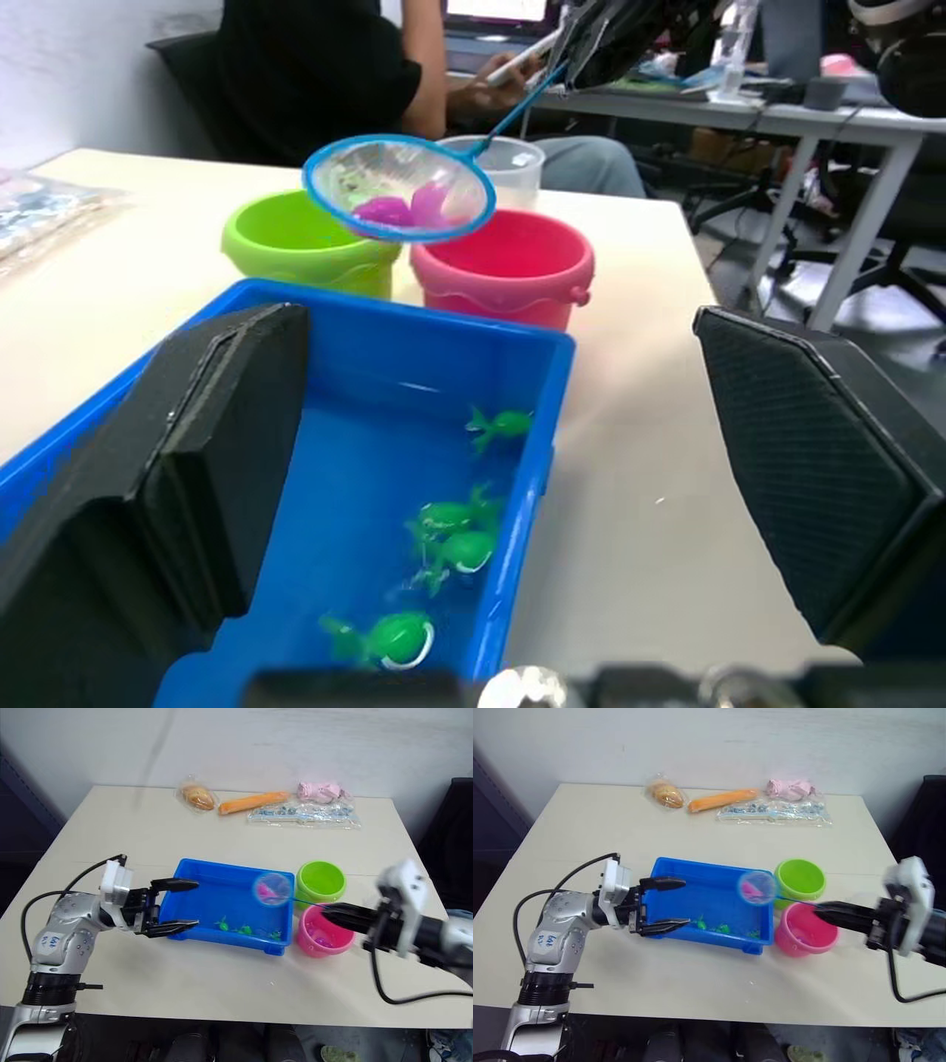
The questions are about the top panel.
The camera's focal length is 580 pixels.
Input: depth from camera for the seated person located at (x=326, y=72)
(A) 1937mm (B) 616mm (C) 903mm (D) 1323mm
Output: C
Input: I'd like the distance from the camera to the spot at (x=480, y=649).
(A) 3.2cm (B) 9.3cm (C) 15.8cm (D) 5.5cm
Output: C
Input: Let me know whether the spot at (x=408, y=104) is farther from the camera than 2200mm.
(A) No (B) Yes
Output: A
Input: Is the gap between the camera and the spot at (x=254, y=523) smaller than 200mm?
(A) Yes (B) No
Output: A
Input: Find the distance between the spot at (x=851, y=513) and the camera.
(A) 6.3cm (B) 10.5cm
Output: A
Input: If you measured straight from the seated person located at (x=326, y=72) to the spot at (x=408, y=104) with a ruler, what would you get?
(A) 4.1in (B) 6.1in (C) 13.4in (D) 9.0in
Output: B
